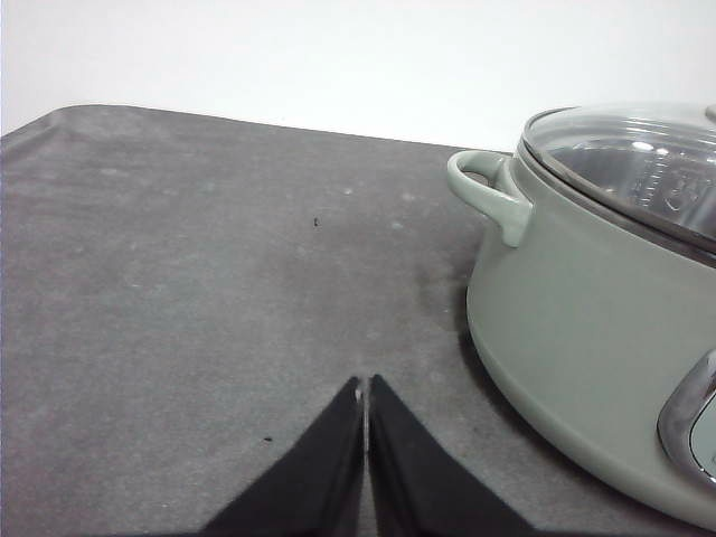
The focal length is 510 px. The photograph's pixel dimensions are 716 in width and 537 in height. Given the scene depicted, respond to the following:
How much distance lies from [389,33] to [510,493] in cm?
58.7

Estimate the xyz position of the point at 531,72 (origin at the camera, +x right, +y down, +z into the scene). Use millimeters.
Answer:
(217, -267, 697)

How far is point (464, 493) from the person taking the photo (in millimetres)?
76

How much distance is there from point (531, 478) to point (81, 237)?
36.5 centimetres

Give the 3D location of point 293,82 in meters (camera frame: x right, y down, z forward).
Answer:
(-0.107, -0.252, 0.691)

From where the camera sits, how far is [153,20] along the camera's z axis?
645mm

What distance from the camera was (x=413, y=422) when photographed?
0.099m

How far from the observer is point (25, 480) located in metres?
0.224

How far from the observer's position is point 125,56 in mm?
667

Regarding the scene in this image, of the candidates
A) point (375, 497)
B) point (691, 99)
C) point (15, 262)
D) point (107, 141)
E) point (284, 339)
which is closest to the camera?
point (375, 497)

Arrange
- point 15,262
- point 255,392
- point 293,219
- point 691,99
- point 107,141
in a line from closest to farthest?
point 255,392 → point 15,262 → point 293,219 → point 107,141 → point 691,99

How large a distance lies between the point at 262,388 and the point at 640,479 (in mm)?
193

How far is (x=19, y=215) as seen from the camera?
1.372ft

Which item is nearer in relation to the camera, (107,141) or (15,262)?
(15,262)

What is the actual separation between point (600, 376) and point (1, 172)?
53.7 centimetres

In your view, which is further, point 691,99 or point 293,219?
point 691,99

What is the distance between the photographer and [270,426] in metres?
0.267

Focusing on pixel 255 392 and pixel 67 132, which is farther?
pixel 67 132

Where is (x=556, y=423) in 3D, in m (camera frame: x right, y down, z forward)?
(0.089, 0.075, 0.247)

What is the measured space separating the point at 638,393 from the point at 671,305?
4.2 cm

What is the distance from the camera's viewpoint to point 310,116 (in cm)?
71.8

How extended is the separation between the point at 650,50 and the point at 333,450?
77.7cm

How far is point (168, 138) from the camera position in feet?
2.047
